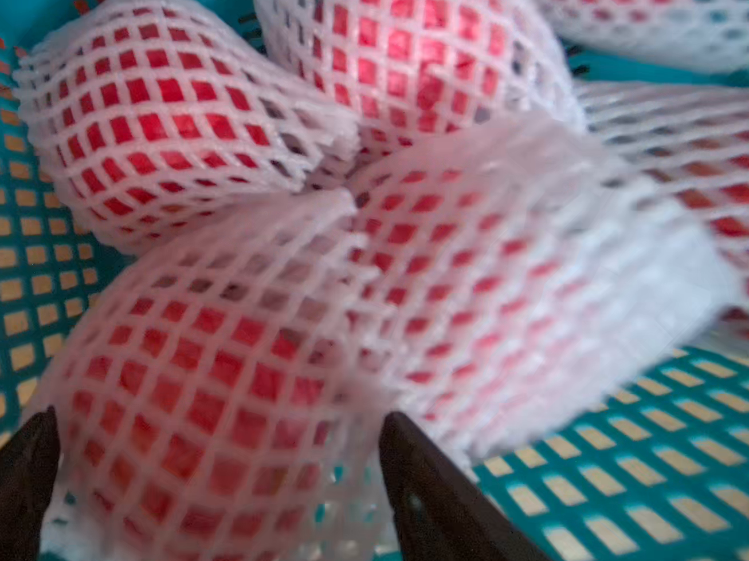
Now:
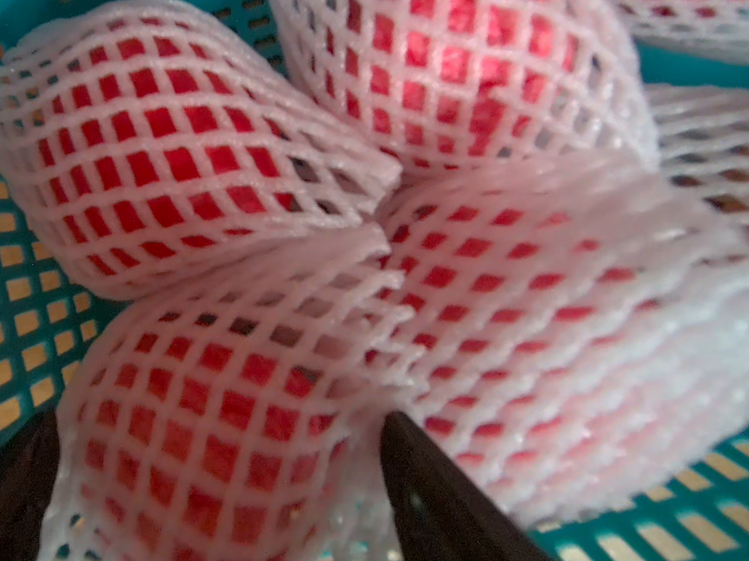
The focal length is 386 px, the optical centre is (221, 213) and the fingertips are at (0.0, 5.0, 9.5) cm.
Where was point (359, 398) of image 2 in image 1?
[343, 369]
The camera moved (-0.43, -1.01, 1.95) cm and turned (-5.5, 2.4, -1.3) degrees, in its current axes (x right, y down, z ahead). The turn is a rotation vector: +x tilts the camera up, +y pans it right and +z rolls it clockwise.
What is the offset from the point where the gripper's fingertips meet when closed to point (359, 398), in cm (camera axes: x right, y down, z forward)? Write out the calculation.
In image 1: (343, 369)
Lens distortion: small
With the camera's turn undone = (343, 369) rotated by (5.5, -2.4, 1.3) degrees = (319, 328)
Parallax in y = 328 - 398 = -70 px
Pixels from centre = 328 - 213 = 115 px
Depth = (focal length * move down - pixels from centre * move ahead) / parallax = (386 * (-1.01) - 115 * 1.95) / (-70) = (-389.86 - 224.25) / (-70) = -614.11 / (-70) = 8.8 cm
Right of the camera ≈ 3.1 cm
Down from the camera ≈ 3.9 cm
Offset = (right, down, depth) - fingertips = (3.1, 3.9, 8.8) - (0.0, 5.0, 9.5) = (3.1, -1.1, -0.7) cm
Between the fingers? maybe
